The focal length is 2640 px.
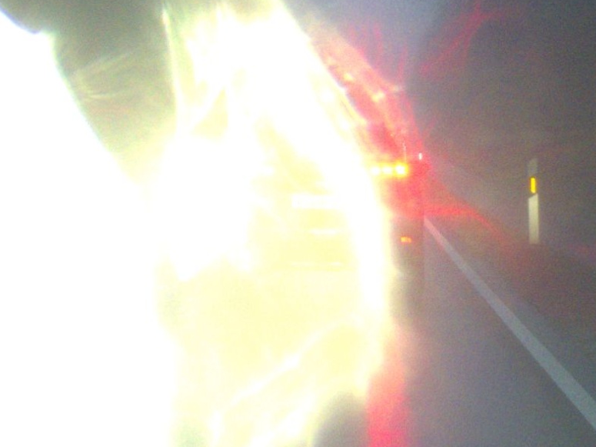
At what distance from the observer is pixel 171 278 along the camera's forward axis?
846 inches

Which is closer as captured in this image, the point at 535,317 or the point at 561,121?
the point at 535,317

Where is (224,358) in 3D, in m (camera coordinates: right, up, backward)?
(-0.60, -1.09, -21.61)

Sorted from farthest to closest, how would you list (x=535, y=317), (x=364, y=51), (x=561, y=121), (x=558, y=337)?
(x=561, y=121) > (x=364, y=51) > (x=535, y=317) > (x=558, y=337)

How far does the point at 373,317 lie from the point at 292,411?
1.01m

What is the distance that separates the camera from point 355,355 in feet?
70.7

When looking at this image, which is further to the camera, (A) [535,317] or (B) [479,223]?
(B) [479,223]

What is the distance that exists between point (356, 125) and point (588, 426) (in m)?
8.19

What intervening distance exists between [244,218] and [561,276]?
5.73 m

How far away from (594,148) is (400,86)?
11621mm

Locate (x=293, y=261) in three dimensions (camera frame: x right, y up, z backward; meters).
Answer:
(-0.04, -0.31, -21.53)

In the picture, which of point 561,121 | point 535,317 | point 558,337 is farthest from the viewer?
point 561,121

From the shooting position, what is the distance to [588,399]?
48.0 ft

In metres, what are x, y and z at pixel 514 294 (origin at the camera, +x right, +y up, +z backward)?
(1.77, -0.57, -21.45)

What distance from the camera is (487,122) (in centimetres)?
2145

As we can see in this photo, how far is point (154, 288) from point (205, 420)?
46.0 inches

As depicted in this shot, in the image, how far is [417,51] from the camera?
70.4ft

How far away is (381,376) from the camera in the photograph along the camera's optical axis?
2162 centimetres

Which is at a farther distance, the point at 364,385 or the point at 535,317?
the point at 364,385

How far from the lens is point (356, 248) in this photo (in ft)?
70.3

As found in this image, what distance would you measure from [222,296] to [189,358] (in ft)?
1.86

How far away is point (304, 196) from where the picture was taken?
21.4 metres

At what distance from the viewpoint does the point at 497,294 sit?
21.5 metres
